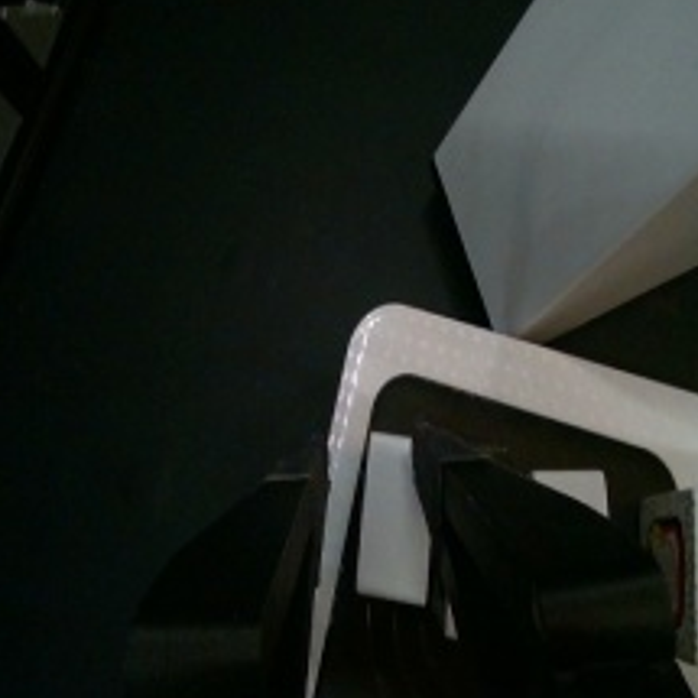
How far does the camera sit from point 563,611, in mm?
69 mm
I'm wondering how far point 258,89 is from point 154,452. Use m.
0.146 m
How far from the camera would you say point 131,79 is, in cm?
27.6 cm
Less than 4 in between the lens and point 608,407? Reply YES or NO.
NO
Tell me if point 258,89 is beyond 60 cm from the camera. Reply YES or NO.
NO
